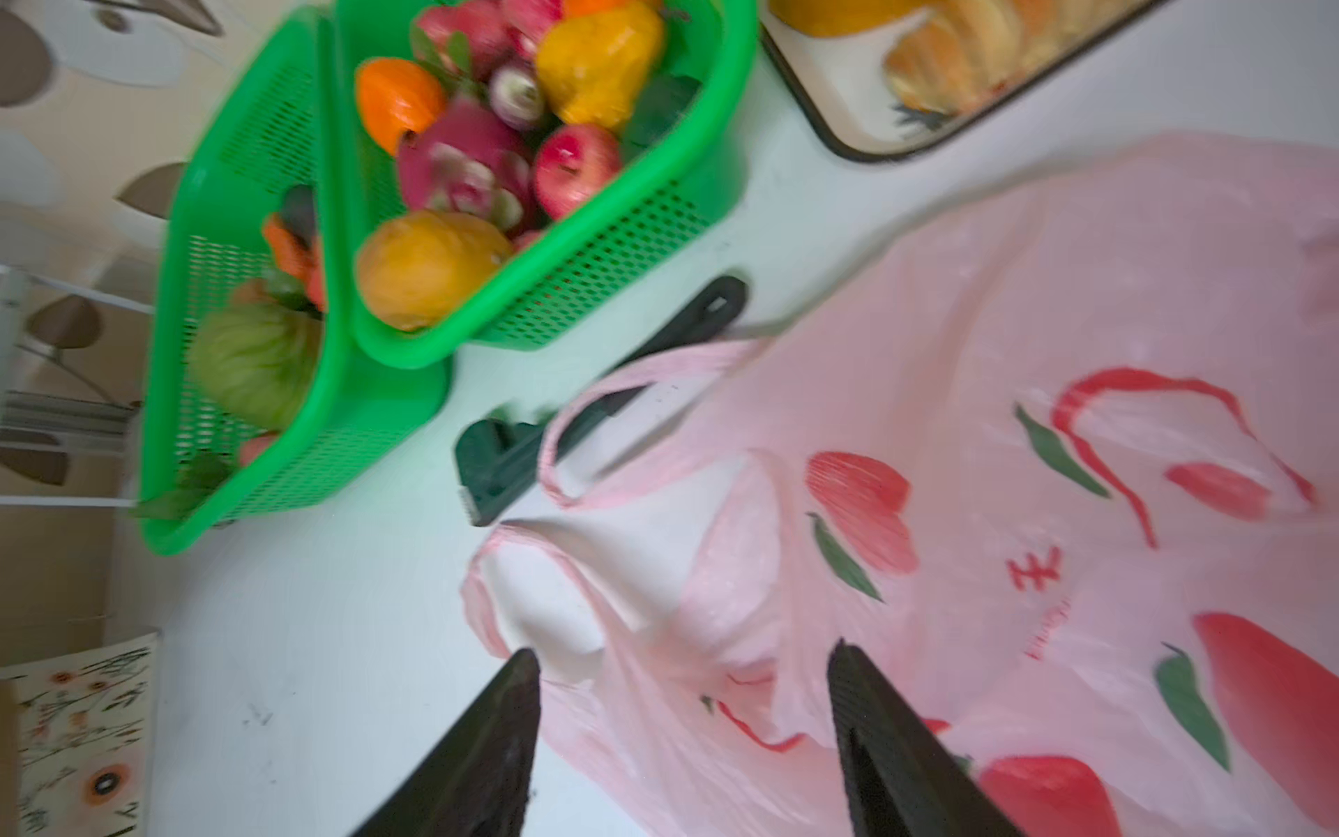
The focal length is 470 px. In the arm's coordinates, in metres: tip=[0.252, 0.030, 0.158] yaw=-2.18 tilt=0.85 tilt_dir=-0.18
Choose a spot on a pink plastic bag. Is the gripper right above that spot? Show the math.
Pink plastic bag: at (1034, 434)
Where the gripper would land: (793, 613)
Gap right in the picture ≈ 0.081 m
Gap up in the picture ≈ 0.052 m
Picture right, in the arm's axes = (cos(yaw), sin(yaw)) = (cos(-2.18), sin(-2.18)) = (-0.572, -0.820)
Picture up, in the arm's axes = (-sin(yaw), cos(yaw)) = (0.820, -0.572)
Move = gap right × picture right + gap up × picture up = 0.081 × (-0.572, -0.820) + 0.052 × (0.820, -0.572) = (-0.004, -0.096) m
Goal = tip + move = (0.252, 0.030) + (-0.004, -0.096) = (0.248, -0.066) m
Length of the move = √((-0.004)² + (-0.096)²) = 0.096 m
Lined up (within 0.02 m)? 0.096 ≥ 0.02, so no
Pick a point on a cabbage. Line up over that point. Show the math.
Cabbage: at (258, 344)
Where the gripper would land: (793, 613)
Gap right in the picture ≈ -0.370 m
Gap up in the picture ≈ 0.159 m
Picture right, in the arm's axes = (cos(yaw), sin(yaw)) = (cos(-2.18), sin(-2.18)) = (-0.572, -0.820)
Picture up, in the arm's axes = (-sin(yaw), cos(yaw)) = (0.820, -0.572)
Move = gap right × picture right + gap up × picture up = -0.370 × (-0.572, -0.820) + 0.159 × (0.820, -0.572) = (0.342, 0.212) m
Goal = tip + move = (0.252, 0.030) + (0.342, 0.212) = (0.594, 0.242) m
Length of the move = √(0.342² + 0.212²) = 0.402 m
Lined up to begin with (within 0.02 m)? 0.402 ≥ 0.02, so no
